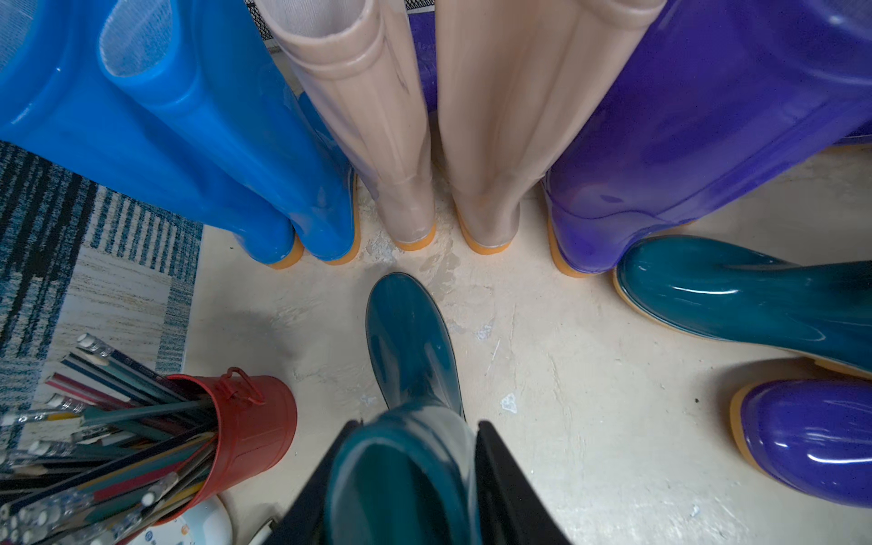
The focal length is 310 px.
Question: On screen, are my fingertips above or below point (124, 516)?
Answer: Above.

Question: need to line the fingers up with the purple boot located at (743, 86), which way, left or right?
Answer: Right.

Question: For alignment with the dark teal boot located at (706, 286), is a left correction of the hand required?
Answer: No.

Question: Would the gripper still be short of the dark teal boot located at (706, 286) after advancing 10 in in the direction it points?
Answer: No.

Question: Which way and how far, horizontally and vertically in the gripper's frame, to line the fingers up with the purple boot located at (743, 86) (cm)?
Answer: Right: 12.9 cm and up: 9.3 cm.

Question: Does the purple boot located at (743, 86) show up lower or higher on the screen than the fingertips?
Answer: Higher.

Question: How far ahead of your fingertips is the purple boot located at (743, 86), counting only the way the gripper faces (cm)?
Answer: About 7.6 cm.

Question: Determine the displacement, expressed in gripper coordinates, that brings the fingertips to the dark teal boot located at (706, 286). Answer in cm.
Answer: Right: 25.8 cm, down: 5.3 cm and forward: 17.4 cm.

